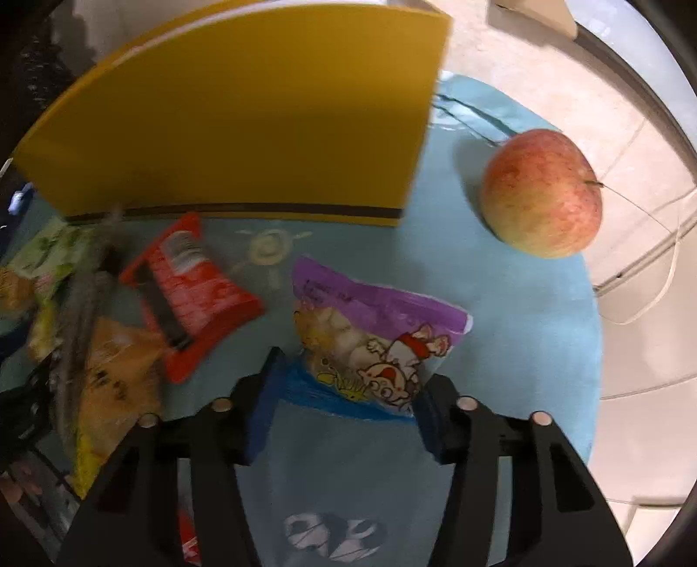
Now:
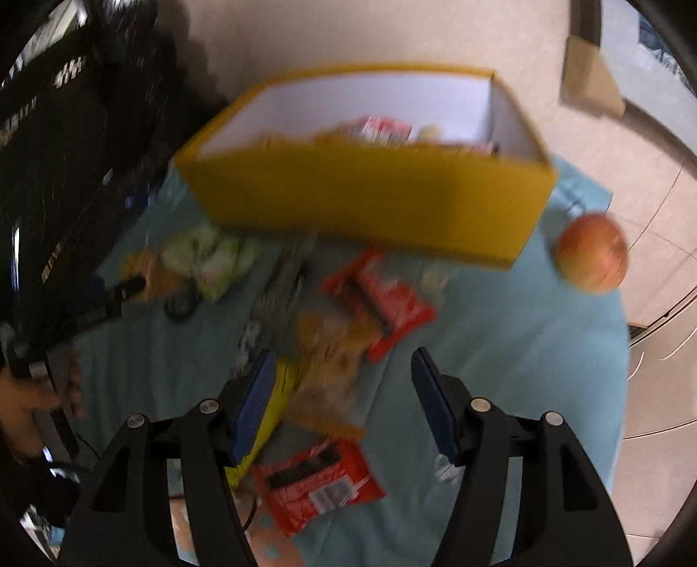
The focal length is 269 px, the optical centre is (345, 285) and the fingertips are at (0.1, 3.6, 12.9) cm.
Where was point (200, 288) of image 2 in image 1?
[38, 296]
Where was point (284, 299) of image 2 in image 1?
[76, 310]
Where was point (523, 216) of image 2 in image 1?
[405, 124]
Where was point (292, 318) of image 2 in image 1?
[89, 334]
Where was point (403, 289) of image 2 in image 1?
[207, 272]
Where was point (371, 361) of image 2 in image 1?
[173, 381]
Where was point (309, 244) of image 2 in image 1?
[111, 226]
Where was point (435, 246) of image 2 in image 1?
[277, 203]
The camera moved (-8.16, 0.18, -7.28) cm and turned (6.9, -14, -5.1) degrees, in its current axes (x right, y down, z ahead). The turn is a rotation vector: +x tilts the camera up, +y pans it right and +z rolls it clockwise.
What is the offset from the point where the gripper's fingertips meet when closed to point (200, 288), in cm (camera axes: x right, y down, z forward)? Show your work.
Same point in image 1: (38, 296)
Lens distortion: too large to triangulate
Depth ~ 23.5 cm
Right of the camera ~ -14.1 cm
Down from the camera ~ 0.3 cm
From the fingertips = (right, down, depth) - fingertips = (-14.1, 0.3, 23.5) - (0.1, 3.6, 12.9) = (-14.2, -3.3, 10.6) cm
Would closing now pinch that exact spot? no
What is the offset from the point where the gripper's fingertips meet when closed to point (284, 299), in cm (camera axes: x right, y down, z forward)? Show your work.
Same point in image 1: (76, 310)
Lens distortion: too large to triangulate
Depth ~ 21.4 cm
Right of the camera = (x - centre x) * depth / focal length = (284 - 345) * 21.4 / 269 = -4.9 cm
Down from the camera = (y - centre y) * depth / focal length = (299 - 285) * 21.4 / 269 = 1.1 cm
From the fingertips = (right, down, depth) - fingertips = (-4.9, 1.1, 21.4) - (0.1, 3.6, 12.9) = (-5.0, -2.5, 8.5) cm
Would closing now pinch that exact spot? no
